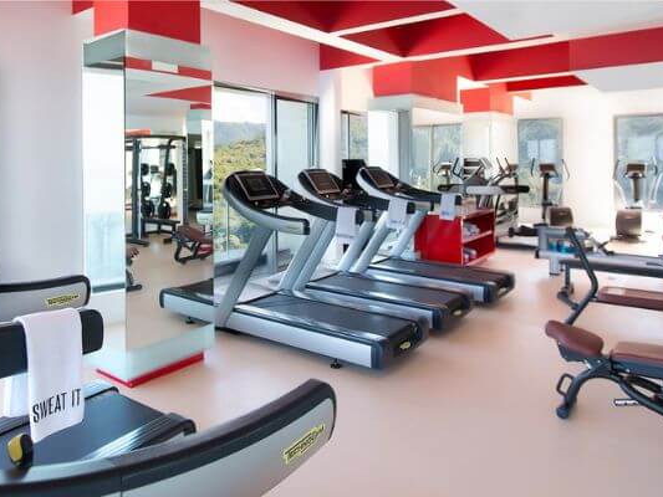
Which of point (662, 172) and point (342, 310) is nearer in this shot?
point (342, 310)

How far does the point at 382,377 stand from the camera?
3943mm

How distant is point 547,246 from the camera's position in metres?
7.59

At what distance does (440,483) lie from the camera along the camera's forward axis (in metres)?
2.61

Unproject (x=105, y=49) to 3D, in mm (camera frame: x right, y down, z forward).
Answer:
(-1438, -1270, 3558)

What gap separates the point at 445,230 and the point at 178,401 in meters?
4.80

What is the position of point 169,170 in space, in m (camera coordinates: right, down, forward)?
(-1.12, -0.54, 3.91)

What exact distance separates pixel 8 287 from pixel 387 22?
439 centimetres

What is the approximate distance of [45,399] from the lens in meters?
1.28

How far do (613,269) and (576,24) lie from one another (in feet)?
7.71

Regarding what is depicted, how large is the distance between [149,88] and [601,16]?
154 inches

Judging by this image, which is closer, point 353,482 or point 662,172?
point 353,482

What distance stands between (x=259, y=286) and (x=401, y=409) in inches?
135

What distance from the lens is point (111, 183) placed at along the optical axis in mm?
4738

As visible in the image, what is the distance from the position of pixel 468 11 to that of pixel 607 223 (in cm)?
902

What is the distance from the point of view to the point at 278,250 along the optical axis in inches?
296

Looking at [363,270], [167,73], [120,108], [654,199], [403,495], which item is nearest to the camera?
[403,495]

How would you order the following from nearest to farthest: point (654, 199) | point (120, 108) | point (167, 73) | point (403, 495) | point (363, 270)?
1. point (403, 495)
2. point (167, 73)
3. point (120, 108)
4. point (363, 270)
5. point (654, 199)

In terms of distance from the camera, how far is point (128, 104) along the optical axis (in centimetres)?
339

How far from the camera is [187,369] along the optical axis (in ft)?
13.0

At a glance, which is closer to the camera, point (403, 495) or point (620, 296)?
point (403, 495)

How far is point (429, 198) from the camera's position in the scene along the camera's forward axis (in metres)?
6.56

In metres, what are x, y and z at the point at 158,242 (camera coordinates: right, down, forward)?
(-1.18, -0.04, 3.84)
